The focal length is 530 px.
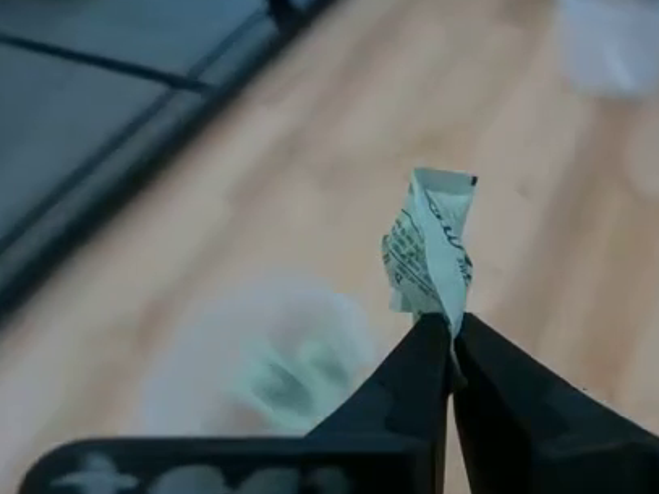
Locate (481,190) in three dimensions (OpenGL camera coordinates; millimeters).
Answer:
(114, 42, -382)

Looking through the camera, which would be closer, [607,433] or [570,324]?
[607,433]

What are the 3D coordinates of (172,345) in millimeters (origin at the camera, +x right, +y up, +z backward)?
(-102, -65, -364)

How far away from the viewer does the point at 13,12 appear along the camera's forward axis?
3.182 meters

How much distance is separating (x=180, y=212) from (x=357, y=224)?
150 millimetres

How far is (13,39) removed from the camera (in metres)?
2.973

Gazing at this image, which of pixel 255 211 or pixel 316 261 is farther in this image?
pixel 255 211

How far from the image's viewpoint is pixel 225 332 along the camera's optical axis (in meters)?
0.358

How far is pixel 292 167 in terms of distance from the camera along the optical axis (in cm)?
44.9

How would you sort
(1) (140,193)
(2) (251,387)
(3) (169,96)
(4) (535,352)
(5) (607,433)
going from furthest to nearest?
(3) (169,96), (1) (140,193), (4) (535,352), (2) (251,387), (5) (607,433)

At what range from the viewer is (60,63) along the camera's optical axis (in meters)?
2.678

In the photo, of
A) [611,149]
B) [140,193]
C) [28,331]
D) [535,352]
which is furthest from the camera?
[140,193]

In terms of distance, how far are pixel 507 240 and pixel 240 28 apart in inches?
96.79

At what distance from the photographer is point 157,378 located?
351mm

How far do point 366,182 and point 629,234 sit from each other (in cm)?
19.7

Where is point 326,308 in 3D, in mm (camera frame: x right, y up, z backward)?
(-1, -29, -251)

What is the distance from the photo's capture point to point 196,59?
7.928ft

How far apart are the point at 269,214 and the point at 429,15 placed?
11.98 inches

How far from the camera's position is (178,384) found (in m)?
0.343

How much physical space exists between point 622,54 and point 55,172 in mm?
2135

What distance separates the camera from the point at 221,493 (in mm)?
37

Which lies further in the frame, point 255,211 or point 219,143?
point 219,143

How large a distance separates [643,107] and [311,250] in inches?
11.44
